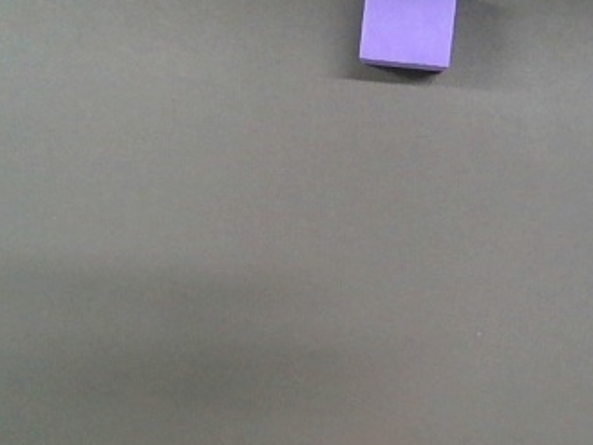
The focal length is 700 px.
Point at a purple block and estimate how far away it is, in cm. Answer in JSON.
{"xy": [409, 6], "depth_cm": 46.6}
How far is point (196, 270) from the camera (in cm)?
56.5
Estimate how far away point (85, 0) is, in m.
0.53
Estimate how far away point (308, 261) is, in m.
0.56
